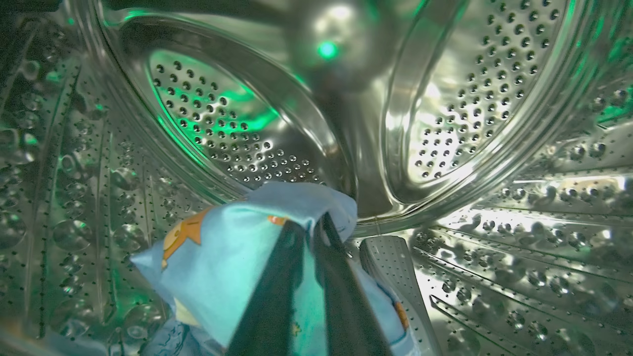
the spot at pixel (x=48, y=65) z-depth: 7.2 inches
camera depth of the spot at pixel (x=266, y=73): 9.1 inches
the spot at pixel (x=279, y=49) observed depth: 8.5 inches
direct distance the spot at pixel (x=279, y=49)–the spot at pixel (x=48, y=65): 7.4 inches
